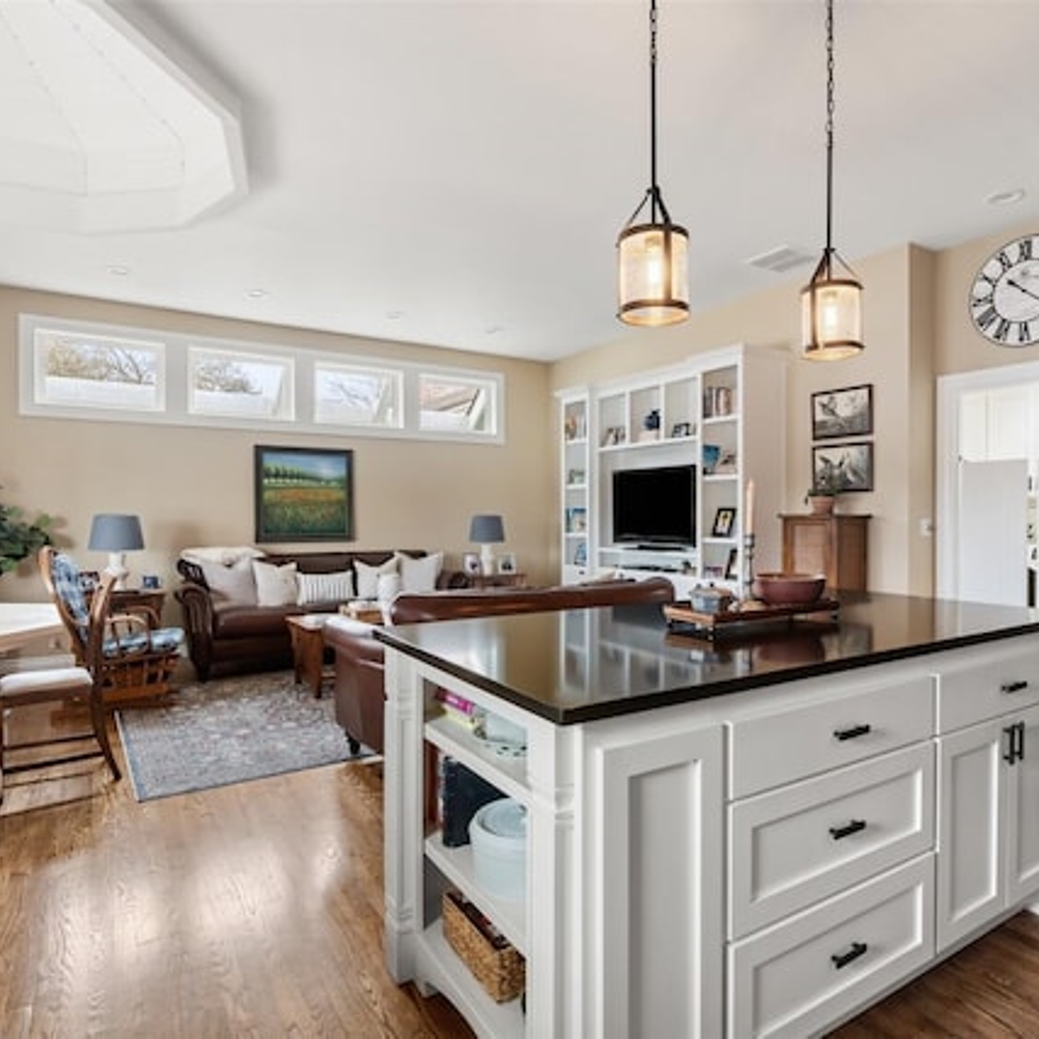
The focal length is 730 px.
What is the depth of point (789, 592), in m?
2.119
